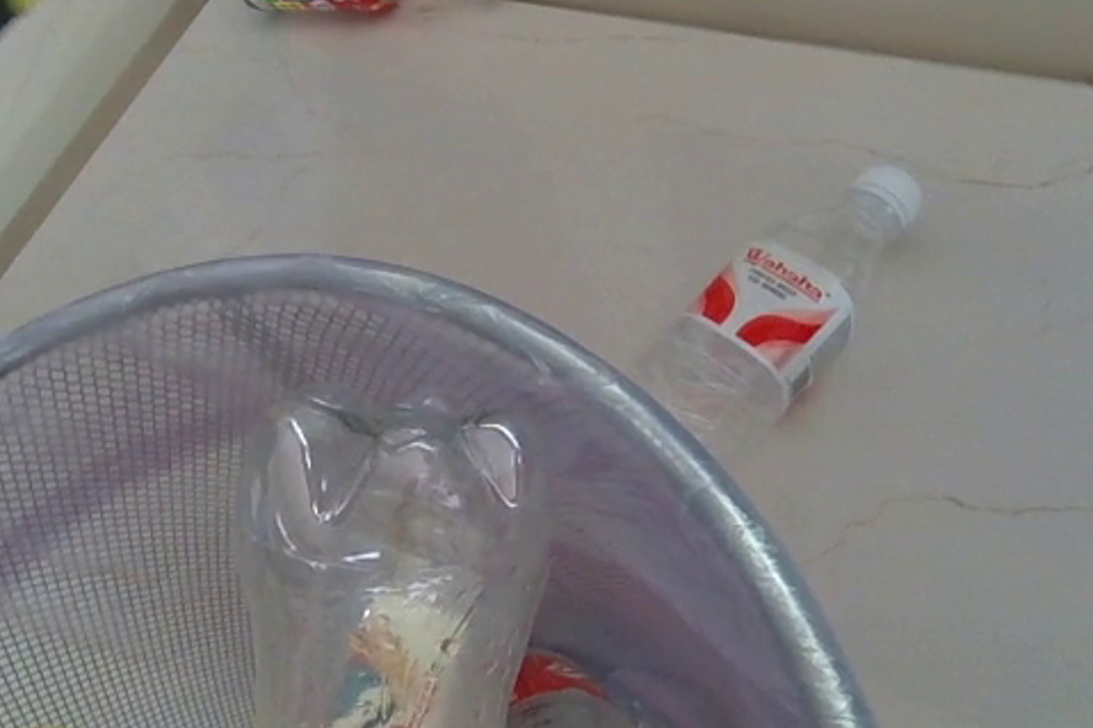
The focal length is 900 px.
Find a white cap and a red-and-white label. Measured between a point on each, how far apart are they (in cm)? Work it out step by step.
White cap: pixel (891, 185), depth ≈ 40.7 cm
Red-and-white label: pixel (786, 306), depth ≈ 38.4 cm
Difference in the image plane ≈ 8.4 cm
Depth difference = 40.7 − 38.4 = 2.3 cm
Total distance = √(difference in the image plane² + depth difference²) = √(8.4² + 2.3²) = 8.7 cm
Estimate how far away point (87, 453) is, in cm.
24.9
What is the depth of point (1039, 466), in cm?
38.0
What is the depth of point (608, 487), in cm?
18.6
